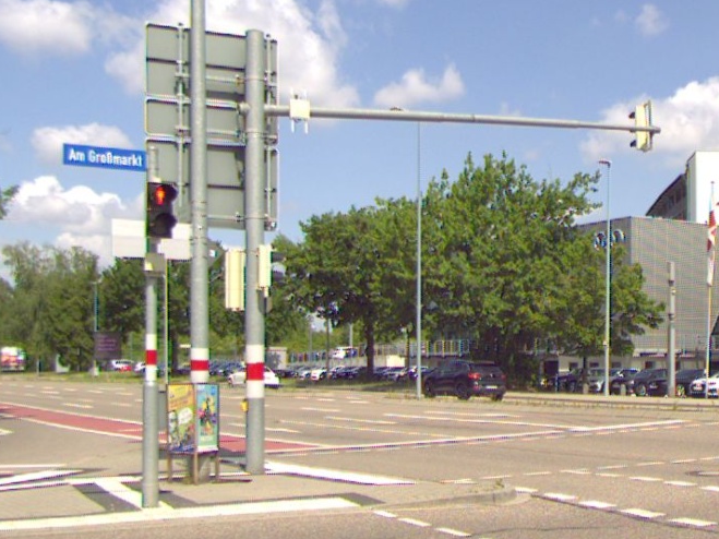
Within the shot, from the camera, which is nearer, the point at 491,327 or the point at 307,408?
the point at 307,408

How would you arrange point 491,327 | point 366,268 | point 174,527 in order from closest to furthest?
point 174,527 < point 491,327 < point 366,268

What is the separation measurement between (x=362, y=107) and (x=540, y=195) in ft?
138

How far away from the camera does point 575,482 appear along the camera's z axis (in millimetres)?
12091

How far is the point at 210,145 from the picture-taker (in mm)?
16480

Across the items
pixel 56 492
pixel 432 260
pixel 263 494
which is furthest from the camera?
pixel 432 260

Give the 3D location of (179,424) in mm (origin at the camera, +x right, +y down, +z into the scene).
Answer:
(-2287, 1940, 14172)

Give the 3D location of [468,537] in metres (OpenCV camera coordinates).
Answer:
(0.91, 2.13, 8.72)

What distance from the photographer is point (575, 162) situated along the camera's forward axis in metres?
59.3

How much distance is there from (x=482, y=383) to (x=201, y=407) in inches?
1063

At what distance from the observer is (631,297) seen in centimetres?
4986

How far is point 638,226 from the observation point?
250 feet

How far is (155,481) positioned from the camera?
13533 millimetres

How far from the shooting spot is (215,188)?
647 inches

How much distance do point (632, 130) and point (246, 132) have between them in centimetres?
802

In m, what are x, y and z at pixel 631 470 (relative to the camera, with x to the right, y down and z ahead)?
(3.45, 2.44, 13.17)

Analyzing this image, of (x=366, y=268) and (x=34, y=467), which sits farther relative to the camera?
(x=366, y=268)

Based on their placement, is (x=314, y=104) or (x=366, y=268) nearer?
(x=314, y=104)

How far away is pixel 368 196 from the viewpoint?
68.0 m

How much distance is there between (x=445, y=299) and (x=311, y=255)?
10628 millimetres

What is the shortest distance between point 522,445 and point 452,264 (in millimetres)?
36539

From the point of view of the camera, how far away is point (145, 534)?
9.01 metres

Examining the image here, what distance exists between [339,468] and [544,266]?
39.6 m
